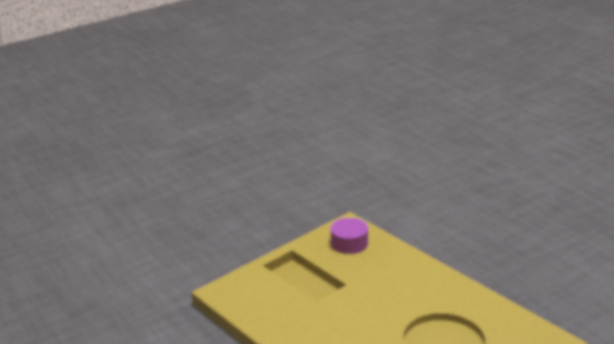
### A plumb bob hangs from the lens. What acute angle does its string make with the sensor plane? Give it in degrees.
30

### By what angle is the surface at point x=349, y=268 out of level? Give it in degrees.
0

